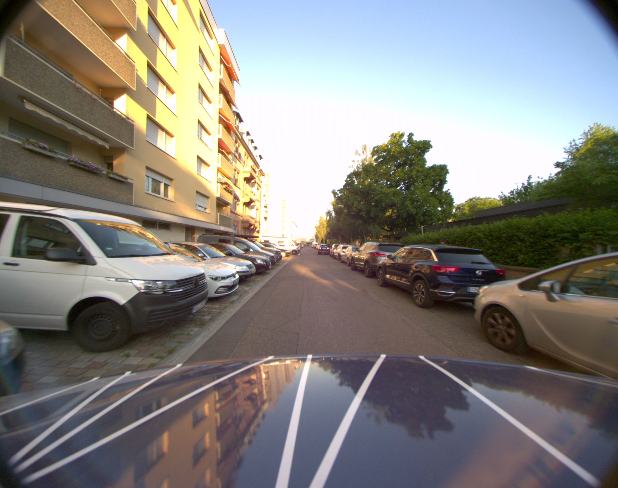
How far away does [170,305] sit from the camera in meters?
3.29

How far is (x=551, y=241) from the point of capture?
7103 mm

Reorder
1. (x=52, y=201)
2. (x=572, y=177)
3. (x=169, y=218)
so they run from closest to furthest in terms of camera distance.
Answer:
1. (x=52, y=201)
2. (x=572, y=177)
3. (x=169, y=218)

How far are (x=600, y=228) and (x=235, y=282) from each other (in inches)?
415

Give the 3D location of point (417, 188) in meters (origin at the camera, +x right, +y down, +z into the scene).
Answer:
(8.74, -4.70, 17.73)

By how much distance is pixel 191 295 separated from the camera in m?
3.91

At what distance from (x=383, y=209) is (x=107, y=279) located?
19.2 metres

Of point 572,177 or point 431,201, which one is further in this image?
point 431,201

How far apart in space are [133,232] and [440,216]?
61.3 feet

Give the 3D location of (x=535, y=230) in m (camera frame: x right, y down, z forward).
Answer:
(8.12, -0.59, 7.82)

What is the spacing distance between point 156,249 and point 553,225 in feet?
38.8

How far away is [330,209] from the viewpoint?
62.8 metres

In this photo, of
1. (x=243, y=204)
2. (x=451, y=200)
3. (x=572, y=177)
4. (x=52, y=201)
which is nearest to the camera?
(x=52, y=201)

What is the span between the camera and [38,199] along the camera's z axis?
6372mm

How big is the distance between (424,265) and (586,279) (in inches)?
119

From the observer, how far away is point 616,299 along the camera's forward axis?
2836 millimetres

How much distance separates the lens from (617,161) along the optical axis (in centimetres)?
798

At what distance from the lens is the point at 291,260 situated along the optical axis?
69.9 ft

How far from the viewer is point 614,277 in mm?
2135

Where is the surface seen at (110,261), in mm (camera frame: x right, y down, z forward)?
(-2952, 228, 3211)

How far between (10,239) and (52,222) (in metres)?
0.50

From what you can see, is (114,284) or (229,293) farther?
(229,293)
